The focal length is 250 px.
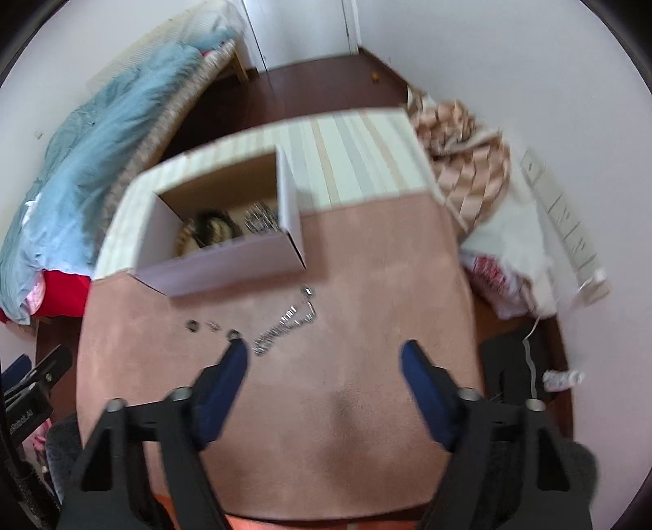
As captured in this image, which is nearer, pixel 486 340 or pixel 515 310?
pixel 515 310

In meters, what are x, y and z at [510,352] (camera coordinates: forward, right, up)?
(0.536, 0.519, -0.209)

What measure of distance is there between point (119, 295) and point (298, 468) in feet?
1.136

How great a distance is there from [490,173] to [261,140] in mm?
571

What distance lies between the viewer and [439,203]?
0.278 m

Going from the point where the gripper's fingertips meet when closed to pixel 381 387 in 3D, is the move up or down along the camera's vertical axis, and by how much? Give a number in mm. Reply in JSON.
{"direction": "down", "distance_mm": 59}

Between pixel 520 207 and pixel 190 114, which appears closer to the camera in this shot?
pixel 520 207

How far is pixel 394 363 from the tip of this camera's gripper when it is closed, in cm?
10.5

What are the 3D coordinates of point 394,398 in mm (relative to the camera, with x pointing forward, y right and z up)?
(193, 61, -105)

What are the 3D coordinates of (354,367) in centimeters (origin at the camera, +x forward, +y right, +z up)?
(21.0, 2.7, -8.0)

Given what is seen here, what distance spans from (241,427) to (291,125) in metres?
0.446

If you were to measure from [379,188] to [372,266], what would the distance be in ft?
0.348

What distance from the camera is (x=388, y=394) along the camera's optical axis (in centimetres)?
19.6

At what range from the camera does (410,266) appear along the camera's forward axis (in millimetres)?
241

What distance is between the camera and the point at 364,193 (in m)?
0.287

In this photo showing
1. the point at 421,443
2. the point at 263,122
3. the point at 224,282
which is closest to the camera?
the point at 421,443

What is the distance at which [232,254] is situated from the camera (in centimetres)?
20.9

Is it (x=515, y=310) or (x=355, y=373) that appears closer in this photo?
(x=355, y=373)

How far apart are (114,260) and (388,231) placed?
1.452 ft

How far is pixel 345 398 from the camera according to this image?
20.0 centimetres

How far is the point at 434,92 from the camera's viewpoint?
33.97 inches

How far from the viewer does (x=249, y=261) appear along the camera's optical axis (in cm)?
22.5

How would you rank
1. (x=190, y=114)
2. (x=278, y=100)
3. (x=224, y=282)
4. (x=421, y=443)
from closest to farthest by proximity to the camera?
1. (x=421, y=443)
2. (x=224, y=282)
3. (x=278, y=100)
4. (x=190, y=114)

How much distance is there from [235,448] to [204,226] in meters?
0.250

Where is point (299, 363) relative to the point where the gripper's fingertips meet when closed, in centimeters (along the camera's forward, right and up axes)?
(9.0, -2.4, -4.2)

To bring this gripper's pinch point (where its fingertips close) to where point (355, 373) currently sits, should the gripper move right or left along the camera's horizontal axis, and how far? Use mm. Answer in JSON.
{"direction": "right", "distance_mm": 27}

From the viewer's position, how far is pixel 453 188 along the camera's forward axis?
59.1cm
